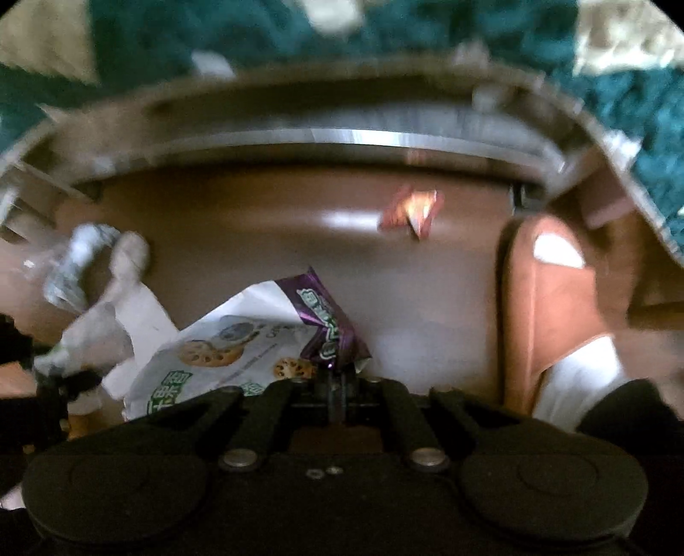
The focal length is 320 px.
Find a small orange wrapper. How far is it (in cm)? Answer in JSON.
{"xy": [410, 210], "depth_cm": 33.2}
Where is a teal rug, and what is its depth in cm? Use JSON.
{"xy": [256, 34], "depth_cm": 12.6}
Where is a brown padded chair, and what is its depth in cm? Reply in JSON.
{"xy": [551, 308], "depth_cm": 25.3}
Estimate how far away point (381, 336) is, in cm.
31.7
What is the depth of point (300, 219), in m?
0.339
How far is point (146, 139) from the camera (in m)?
0.250
